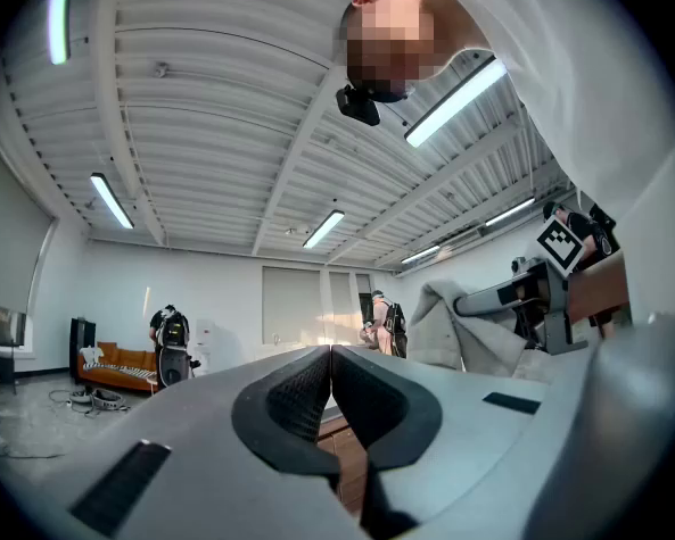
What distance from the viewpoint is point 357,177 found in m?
2.21

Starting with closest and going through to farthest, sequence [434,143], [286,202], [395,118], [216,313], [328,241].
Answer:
[395,118], [434,143], [286,202], [216,313], [328,241]

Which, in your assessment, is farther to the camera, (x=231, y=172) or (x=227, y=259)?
(x=227, y=259)

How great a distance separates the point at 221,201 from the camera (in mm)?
2154

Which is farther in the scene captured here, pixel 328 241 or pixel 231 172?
pixel 328 241

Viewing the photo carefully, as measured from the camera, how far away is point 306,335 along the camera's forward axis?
3.95 m

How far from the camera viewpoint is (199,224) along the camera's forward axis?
250.2cm

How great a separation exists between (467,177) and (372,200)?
171.5 cm

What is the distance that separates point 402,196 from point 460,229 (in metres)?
2.54

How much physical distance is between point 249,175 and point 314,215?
130.3 centimetres

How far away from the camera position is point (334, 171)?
2.04 m

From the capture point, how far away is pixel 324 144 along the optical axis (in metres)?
1.64

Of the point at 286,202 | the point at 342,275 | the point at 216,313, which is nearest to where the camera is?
the point at 286,202

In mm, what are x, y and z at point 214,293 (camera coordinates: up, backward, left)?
(-510, -3012, 2493)

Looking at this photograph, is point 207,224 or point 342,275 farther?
point 342,275

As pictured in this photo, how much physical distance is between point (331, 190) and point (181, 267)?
331.4 cm

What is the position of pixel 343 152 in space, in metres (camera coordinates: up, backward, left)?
(1.390, -1.783, -0.079)

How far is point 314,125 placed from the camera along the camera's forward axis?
1260 mm

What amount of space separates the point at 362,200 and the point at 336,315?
307.7 cm

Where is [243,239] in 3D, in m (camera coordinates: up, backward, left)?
(0.635, -3.250, 1.970)

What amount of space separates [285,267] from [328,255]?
3.985ft

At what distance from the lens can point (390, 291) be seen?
19.145ft

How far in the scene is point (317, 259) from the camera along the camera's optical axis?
4.48 m
